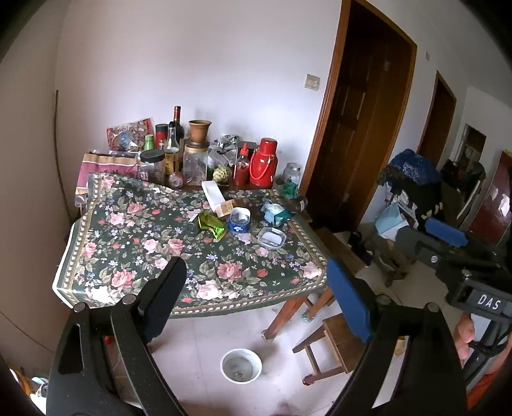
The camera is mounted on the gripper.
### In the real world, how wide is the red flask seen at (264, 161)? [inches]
4.0 in

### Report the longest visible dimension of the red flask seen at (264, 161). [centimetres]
18.9 cm

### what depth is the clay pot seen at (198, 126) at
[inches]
24.4 in

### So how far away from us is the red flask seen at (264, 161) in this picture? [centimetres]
71.7 cm

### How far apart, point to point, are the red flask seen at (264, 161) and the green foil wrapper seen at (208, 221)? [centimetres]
32.7 cm

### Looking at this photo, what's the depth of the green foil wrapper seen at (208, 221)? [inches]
20.5 in

